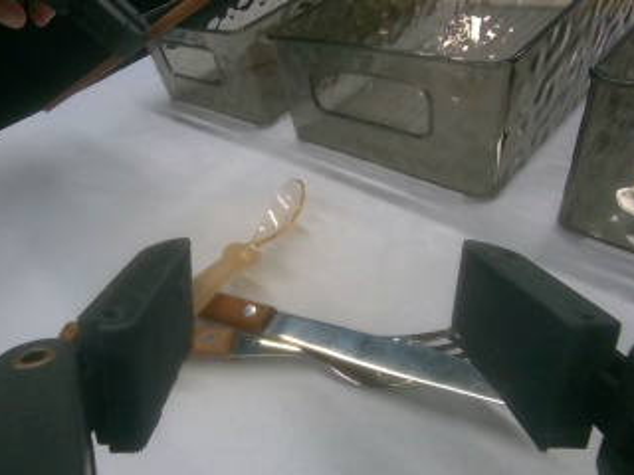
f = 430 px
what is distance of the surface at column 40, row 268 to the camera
268 millimeters.
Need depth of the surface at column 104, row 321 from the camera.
63 millimeters.
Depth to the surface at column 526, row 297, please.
81 millimeters.
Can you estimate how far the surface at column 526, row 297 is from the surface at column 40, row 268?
288 millimeters.
